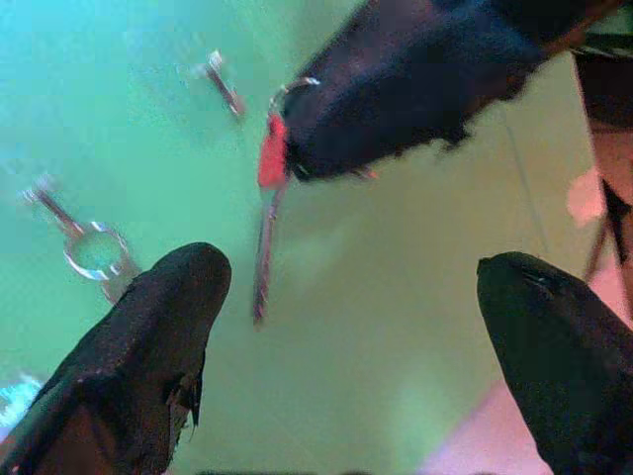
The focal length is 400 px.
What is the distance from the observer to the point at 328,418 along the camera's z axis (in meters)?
0.242

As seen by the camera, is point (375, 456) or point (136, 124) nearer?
point (136, 124)

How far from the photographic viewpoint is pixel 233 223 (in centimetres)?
18.4

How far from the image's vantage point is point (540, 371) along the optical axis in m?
0.074

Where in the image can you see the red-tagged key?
(268, 212)

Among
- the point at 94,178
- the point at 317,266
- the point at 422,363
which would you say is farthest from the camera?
the point at 422,363

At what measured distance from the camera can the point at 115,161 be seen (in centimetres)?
15.8

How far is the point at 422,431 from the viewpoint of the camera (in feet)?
0.946

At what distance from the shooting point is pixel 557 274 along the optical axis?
0.258 feet

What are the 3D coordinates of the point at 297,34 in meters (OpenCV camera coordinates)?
(-0.010, -0.093, 0.178)

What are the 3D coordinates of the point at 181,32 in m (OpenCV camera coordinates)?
(-0.055, -0.084, 0.158)

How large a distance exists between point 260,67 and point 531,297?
0.146m

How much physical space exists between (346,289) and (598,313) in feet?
0.522

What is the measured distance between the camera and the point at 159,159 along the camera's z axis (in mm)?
165

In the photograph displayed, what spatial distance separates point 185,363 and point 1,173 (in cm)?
12.2

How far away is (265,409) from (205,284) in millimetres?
152

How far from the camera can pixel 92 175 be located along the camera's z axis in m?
0.156

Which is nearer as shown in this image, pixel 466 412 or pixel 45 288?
pixel 45 288
